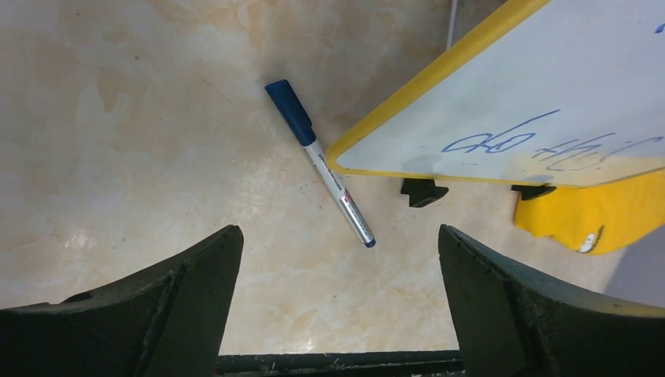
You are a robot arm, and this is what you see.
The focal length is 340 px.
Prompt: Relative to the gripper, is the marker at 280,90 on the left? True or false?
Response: True

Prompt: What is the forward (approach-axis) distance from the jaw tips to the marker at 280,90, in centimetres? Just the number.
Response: 7.8

